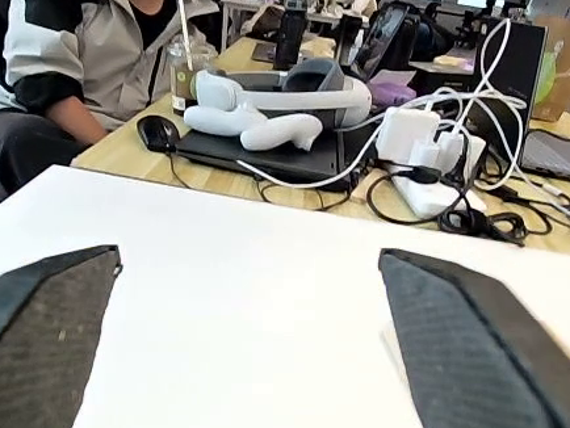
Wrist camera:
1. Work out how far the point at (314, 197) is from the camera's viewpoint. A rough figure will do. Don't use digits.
fifty-eight centimetres
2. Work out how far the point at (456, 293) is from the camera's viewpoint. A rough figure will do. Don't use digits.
seven centimetres
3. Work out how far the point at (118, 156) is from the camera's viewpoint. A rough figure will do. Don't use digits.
sixty-one centimetres
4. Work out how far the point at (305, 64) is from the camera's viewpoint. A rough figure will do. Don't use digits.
eighty-two centimetres
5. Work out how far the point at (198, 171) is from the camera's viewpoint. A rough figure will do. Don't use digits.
sixty centimetres
